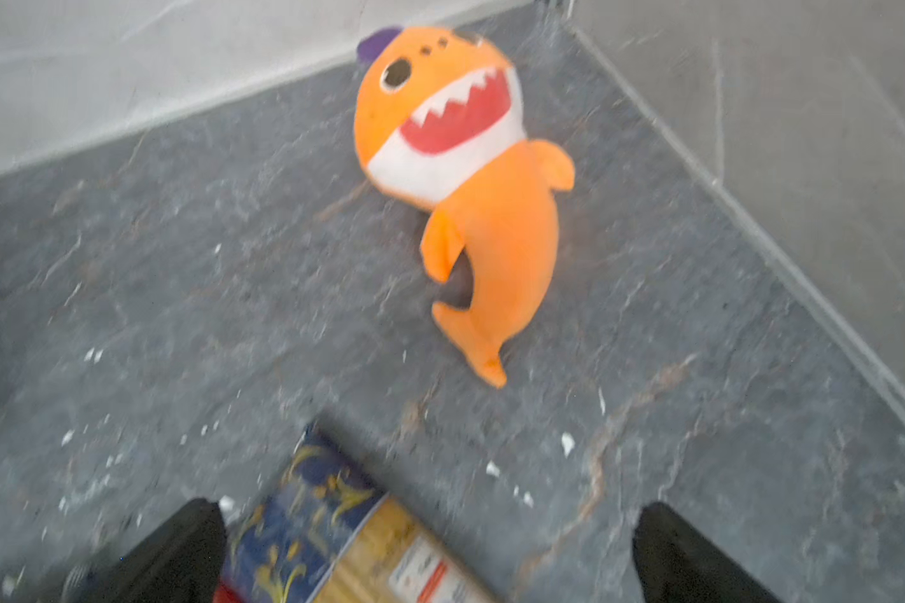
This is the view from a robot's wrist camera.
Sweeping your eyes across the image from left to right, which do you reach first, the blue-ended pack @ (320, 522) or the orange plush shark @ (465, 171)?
the blue-ended pack
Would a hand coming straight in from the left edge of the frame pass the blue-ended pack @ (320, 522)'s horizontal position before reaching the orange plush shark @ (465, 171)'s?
yes
